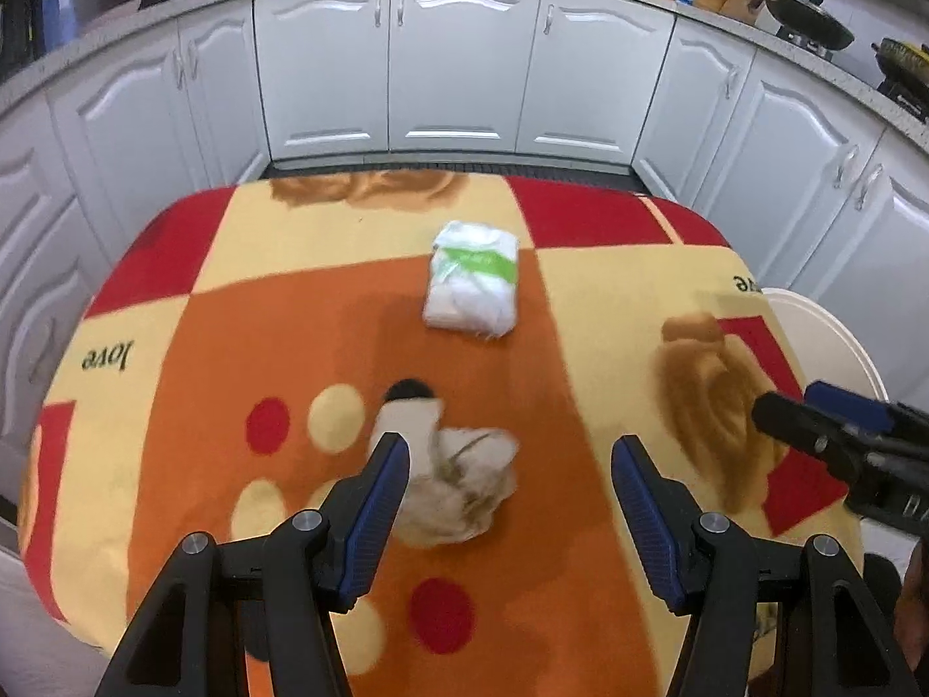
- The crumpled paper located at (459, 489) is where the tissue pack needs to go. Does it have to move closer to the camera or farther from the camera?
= closer
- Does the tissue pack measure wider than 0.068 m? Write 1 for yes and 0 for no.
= 0
